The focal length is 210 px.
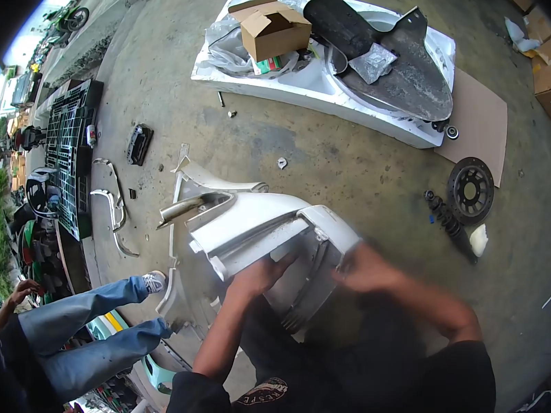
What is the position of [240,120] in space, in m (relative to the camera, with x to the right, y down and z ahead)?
(-0.116, -0.278, 0.638)

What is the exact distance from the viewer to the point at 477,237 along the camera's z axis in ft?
1.476

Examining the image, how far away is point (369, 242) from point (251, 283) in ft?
1.383

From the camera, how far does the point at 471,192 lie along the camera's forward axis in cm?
45.5

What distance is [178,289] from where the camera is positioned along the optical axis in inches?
27.38

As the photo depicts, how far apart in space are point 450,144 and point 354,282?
521 millimetres

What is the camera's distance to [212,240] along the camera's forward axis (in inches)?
5.62

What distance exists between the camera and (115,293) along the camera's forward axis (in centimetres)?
64.8

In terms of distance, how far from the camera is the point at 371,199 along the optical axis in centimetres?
57.0

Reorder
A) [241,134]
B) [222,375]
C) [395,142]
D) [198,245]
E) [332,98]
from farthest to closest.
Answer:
[241,134] > [395,142] > [332,98] > [222,375] > [198,245]

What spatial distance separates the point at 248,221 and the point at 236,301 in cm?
22.6

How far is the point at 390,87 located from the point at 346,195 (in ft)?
1.088

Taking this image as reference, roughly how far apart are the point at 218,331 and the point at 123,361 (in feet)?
2.023

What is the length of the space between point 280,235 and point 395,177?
517 mm

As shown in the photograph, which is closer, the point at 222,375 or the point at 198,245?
the point at 198,245

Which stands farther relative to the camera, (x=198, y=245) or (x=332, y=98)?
(x=332, y=98)

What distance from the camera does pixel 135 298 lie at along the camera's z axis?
0.739 m

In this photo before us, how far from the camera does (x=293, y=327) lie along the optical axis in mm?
601

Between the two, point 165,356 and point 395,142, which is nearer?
point 395,142

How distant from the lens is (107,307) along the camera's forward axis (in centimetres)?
59.0

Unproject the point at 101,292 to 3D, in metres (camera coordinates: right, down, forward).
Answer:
(-0.735, 0.343, 0.602)

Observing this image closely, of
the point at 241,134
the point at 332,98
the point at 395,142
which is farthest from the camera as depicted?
the point at 241,134

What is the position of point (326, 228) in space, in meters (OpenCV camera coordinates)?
(0.043, 0.019, 0.176)
